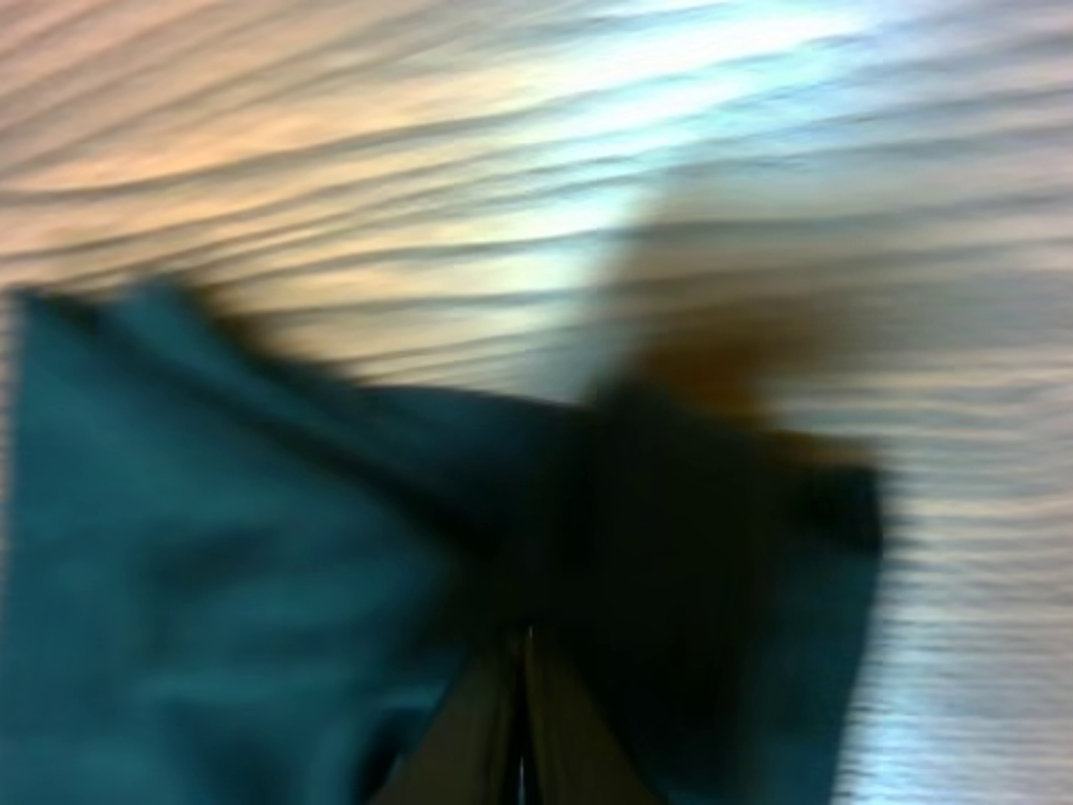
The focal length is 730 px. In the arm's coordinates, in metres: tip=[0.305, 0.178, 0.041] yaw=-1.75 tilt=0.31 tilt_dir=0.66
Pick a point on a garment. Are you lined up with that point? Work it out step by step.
Garment: at (293, 533)
Going straight down, the gripper lands at: (576, 530)
Gap right in the picture ≈ -0.059 m
Gap up in the picture ≈ -0.007 m
Picture right, in the arm's axes = (cos(yaw), sin(yaw)) = (cos(-1.75), sin(-1.75)) = (-0.178, -0.984)
Picture up, in the arm's axes = (-sin(yaw), cos(yaw)) = (0.984, -0.178)
Move = gap right × picture right + gap up × picture up = -0.059 × (-0.178, -0.984) + (-0.007) × (0.984, -0.178) = (0.004, 0.059) m
Target = tip + move = (0.305, 0.178) + (0.004, 0.059) = (0.309, 0.237) m
Distance to move = √(0.004² + 0.059²) = 0.059 m
Lined up (within 0.02 m)? 0.059 ≥ 0.02, so no
